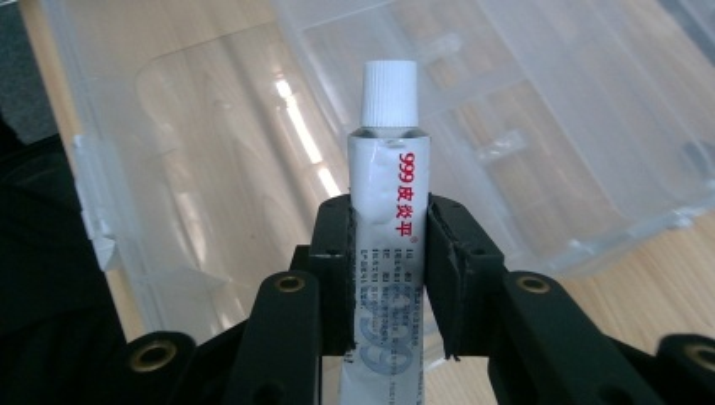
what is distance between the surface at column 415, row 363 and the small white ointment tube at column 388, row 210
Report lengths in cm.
Around 4.4 cm.
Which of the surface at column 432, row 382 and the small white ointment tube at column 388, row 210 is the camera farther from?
The surface at column 432, row 382.
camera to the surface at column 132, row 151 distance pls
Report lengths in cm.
Around 30.1 cm.
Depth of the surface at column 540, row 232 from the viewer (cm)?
Around 31.3 cm.
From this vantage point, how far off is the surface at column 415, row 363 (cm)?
Around 10.1 cm.
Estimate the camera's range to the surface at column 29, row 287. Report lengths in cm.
Around 27.8 cm.
